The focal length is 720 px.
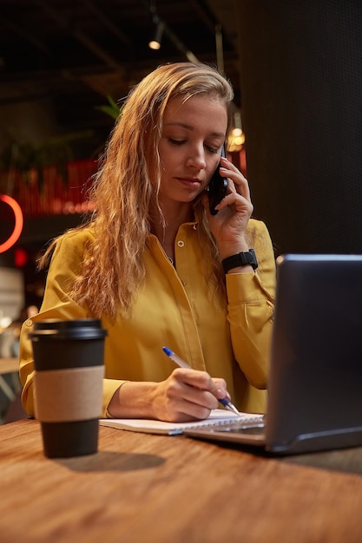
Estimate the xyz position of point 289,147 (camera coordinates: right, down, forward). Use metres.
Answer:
(0.37, -0.43, 2.48)

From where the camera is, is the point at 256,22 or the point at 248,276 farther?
the point at 256,22

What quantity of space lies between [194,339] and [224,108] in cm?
63

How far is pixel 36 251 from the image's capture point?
48.2ft

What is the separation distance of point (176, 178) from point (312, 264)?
94cm

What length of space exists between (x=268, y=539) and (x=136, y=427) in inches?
27.5

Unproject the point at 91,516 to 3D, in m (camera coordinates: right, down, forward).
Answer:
(-0.10, 0.26, 0.78)

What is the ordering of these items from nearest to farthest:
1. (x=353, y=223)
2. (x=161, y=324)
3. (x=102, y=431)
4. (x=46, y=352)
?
(x=46, y=352)
(x=102, y=431)
(x=161, y=324)
(x=353, y=223)

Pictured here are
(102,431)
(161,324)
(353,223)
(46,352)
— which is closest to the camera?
(46,352)

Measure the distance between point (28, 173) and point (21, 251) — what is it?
3.59 metres

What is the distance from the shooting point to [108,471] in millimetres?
1004

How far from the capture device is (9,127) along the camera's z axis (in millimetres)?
12461

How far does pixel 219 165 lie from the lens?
198 cm

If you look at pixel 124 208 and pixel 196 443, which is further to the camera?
pixel 124 208

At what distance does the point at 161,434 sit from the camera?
1.32m

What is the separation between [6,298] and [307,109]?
39.9 feet

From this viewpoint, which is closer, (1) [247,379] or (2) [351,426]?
(2) [351,426]

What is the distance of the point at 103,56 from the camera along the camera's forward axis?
10070 mm

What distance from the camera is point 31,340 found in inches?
43.3

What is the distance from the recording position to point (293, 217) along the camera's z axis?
245 centimetres

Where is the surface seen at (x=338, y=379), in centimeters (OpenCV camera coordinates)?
(24, 16, 110)

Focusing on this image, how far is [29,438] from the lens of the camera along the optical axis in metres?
1.34

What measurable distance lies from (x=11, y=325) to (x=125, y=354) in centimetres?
986
